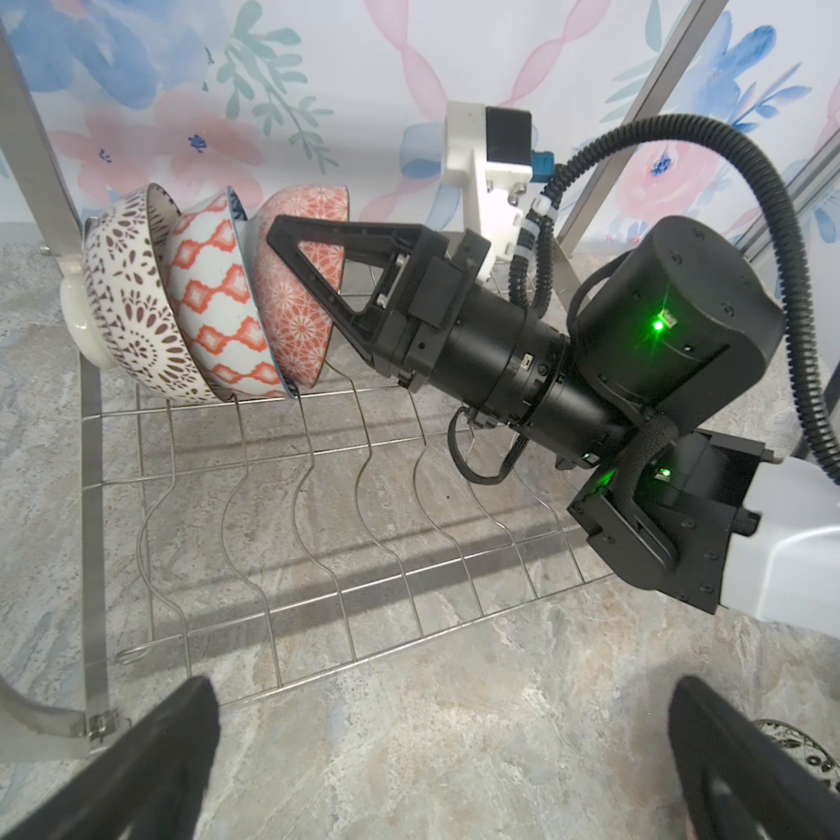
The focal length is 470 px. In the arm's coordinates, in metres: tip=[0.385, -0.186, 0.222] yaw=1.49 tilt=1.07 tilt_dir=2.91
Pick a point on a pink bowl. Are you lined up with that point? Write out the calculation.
Pink bowl: pixel (299, 325)
Spot straight below the gripper: (340, 745)
Error right in the image ≈ -0.054 m
Error up in the image ≈ 0.175 m
Image right, in the arm's axes = (cos(yaw), sin(yaw)) = (cos(1.49), sin(1.49)) = (0.081, 0.997)
Image up, in the arm's axes = (-sin(yaw), cos(yaw)) = (-0.997, 0.081)
Move = error right × image right + error up × image up = -0.054 × (0.081, 0.997) + 0.175 × (-0.997, 0.081) = (-0.179, -0.040) m
Goal = tip + move = (0.385, -0.186) + (-0.179, -0.040) = (0.206, -0.226) m
Distance to move = √((-0.179)² + (-0.040)²) = 0.183 m
Lined up (within 0.02 m)? 0.183 ≥ 0.02, so no
